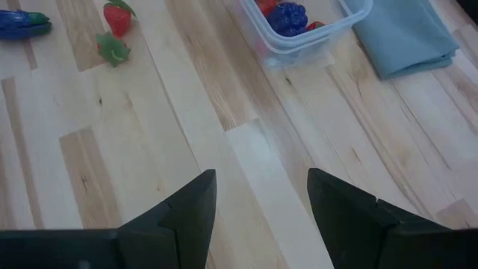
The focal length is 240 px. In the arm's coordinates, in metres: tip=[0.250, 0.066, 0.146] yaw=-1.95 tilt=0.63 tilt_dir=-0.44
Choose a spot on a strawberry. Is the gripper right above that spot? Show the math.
Strawberry: pixel (122, 16)
Spot straight below the gripper: (243, 192)
Gap right in the image ≈ -0.151 m
Gap up in the image ≈ 0.210 m
Image right, in the arm's axes = (cos(yaw), sin(yaw)) = (cos(-1.95), sin(-1.95)) = (-0.370, -0.929)
Image up, in the arm's axes = (-sin(yaw), cos(yaw)) = (0.929, -0.370)
Move = gap right * image right + gap up * image up = -0.151 * (-0.370, -0.929) + 0.210 * (0.929, -0.370) = (0.251, 0.063) m
Target = tip + move = (0.250, 0.066) + (0.251, 0.063) = (0.501, 0.129) m
Length of the move = sqrt(0.251^2 + 0.063^2) = 0.259 m
Lined up (within 0.02 m)? 0.259 >= 0.02, so no
